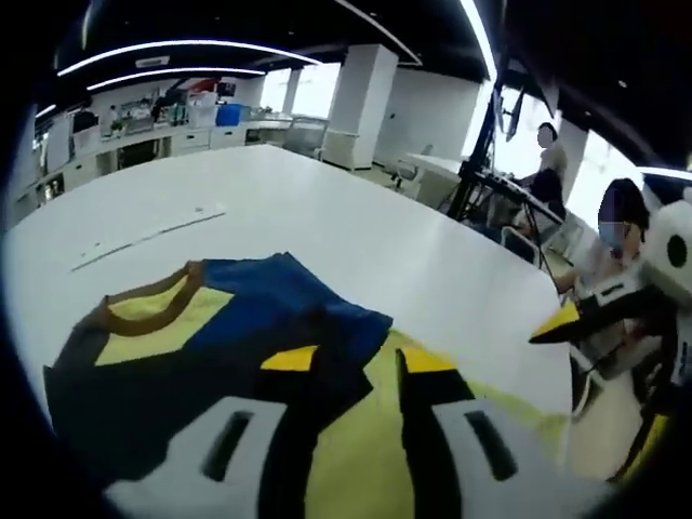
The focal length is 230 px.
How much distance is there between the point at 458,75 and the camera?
127.47 inches

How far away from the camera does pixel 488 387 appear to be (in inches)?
6.46

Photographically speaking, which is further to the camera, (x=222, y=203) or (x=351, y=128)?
(x=351, y=128)

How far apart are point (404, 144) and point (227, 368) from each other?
5.119 meters

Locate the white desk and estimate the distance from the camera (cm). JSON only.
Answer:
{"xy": [324, 228], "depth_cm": 34.9}

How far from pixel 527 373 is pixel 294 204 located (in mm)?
442

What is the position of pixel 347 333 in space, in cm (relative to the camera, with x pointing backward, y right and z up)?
(-18.8, -0.8, -6.6)

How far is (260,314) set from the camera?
18.6 cm

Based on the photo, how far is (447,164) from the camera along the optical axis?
218.1 cm

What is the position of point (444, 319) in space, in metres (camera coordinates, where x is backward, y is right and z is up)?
(-0.236, 0.099, -0.070)

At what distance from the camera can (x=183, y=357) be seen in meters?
0.127

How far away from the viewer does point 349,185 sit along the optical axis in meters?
0.579

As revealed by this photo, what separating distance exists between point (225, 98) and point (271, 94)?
7.692 ft

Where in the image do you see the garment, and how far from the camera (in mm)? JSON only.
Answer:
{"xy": [205, 345], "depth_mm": 143}

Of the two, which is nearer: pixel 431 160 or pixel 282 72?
pixel 431 160

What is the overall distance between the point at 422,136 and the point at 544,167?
3564 millimetres

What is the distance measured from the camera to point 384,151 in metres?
4.773

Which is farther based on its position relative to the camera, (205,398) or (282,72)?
(282,72)

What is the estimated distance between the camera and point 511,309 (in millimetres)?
275
